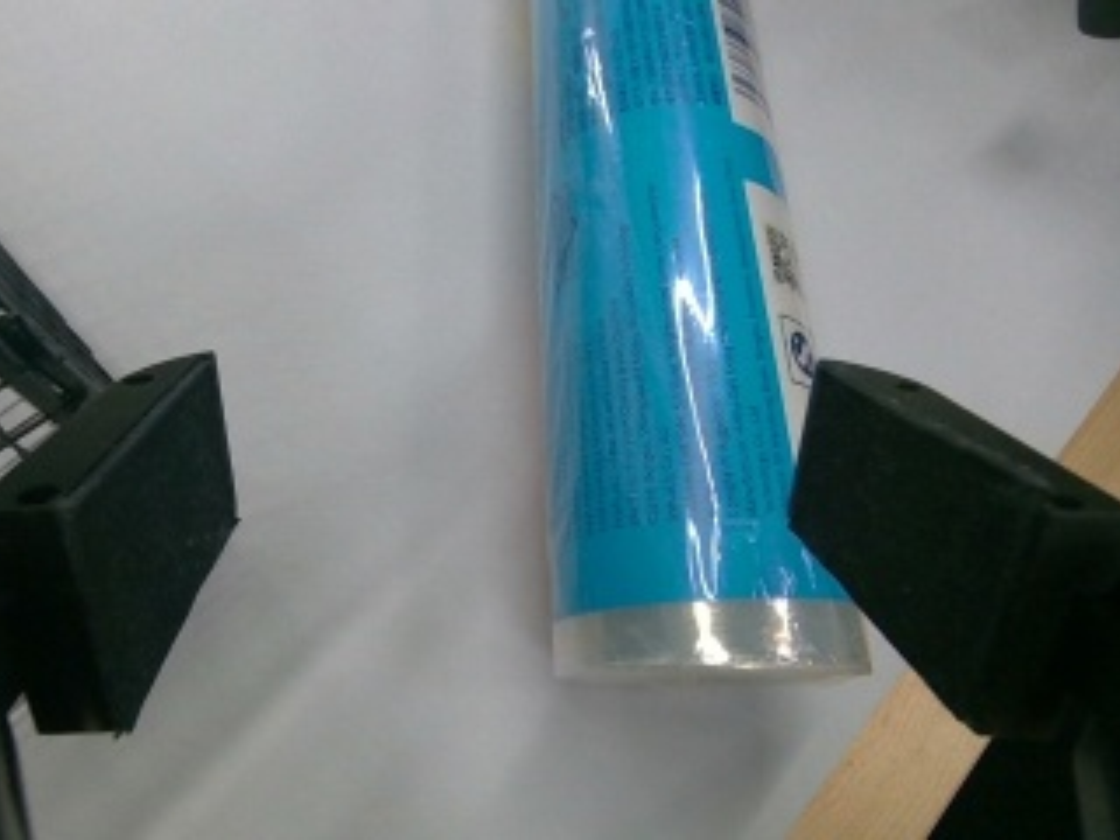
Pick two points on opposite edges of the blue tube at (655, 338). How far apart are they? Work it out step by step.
Actual span: about 5.4 cm
Endpoints: (547, 342), (810, 334)
Apparent span = sqrt((810 - 547)^2 + (342 - 334)^2) = 263 px
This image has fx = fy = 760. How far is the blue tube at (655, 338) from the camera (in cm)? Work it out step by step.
Distance from the camera = focal length * actual span / apparent span = 760 * 5.4 / 263 = 15.6 cm
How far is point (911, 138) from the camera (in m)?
0.242
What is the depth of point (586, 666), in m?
0.144
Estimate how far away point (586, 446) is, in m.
0.154
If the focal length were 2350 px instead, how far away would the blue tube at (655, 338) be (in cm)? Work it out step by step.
Distance from the camera = focal length * actual span / apparent span = 2350 * 5.4 / 263 = 48.3 cm
